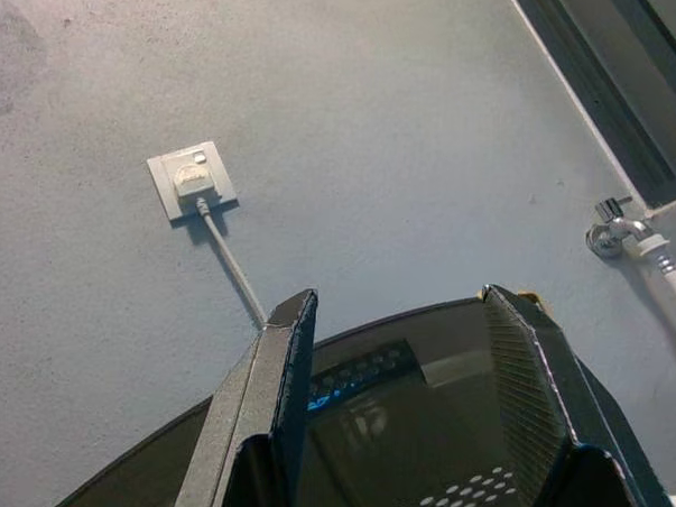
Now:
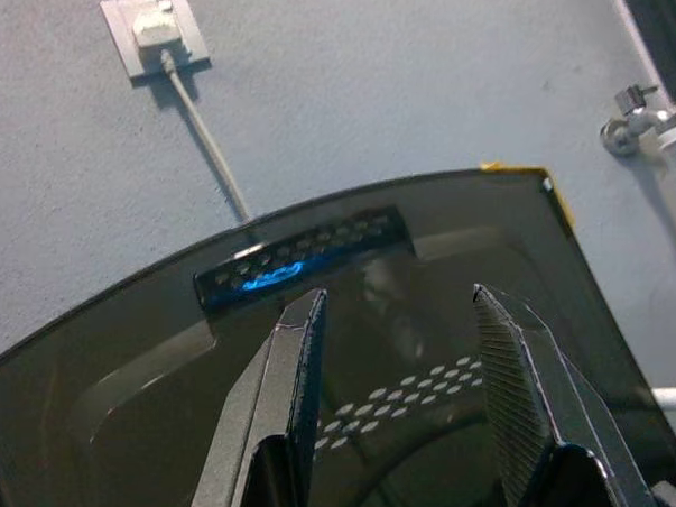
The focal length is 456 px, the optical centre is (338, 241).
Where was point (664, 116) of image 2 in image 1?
[640, 226]
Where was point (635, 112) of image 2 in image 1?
[614, 221]
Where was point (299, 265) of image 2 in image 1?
[326, 398]
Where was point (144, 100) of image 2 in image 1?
[181, 238]
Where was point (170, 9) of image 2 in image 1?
[204, 161]
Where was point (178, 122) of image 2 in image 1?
[211, 256]
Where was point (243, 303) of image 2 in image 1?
hidden
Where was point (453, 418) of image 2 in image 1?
out of view
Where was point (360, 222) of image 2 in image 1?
[376, 356]
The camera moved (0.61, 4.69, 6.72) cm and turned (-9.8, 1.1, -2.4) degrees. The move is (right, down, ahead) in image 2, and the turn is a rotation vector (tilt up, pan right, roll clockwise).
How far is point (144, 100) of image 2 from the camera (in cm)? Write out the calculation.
Match in image 1: (181, 238)
Lens distortion: small
Corrected for the turn = (181, 238) rotated by (9.8, -1.1, 2.4) degrees = (170, 152)
Shift in y = 152 - 100 = 52 px
Pixels from centre = 152 - 241 = -89 px
Depth = (focal length × move down - pixels from centre × move ahead) / shift = (456 × 4.69 - (-89) × 6.72) / 52 = (2138.64 - (-598.08)) / 52 = 2736.72 / 52 = 52.6 cm
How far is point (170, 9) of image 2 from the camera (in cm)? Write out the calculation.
Match in image 1: (204, 161)
Lens distortion: small
Corrected for the turn = (204, 161) rotated by (9.8, -1.1, 2.4) degrees = (193, 70)
Shift in y = 70 - 9 = 61 px
Pixels from centre = 70 - 241 = -171 px
Depth = (focal length × move down - pixels from centre × move ahead) / shift = (456 × 4.69 - (-171) × 6.72) / 61 = (2138.64 - (-1149.12)) / 61 = 3287.76 / 61 = 53.9 cm
